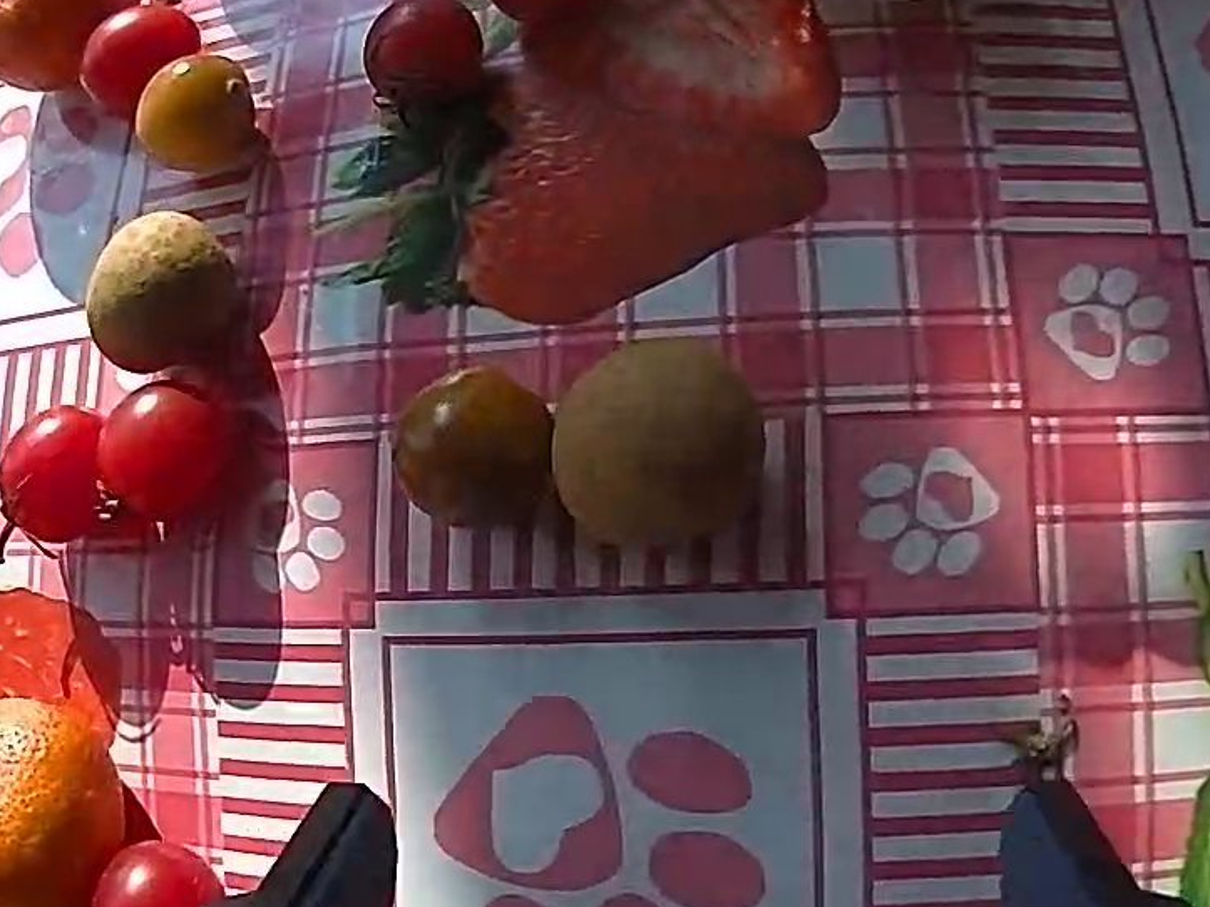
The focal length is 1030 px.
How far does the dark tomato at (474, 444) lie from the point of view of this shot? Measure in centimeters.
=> 13.4 cm
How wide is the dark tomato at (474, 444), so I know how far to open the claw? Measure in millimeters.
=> 21 mm
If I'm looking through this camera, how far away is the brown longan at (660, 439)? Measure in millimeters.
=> 127 mm
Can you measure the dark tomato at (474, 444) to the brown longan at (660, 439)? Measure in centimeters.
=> 2.6 cm
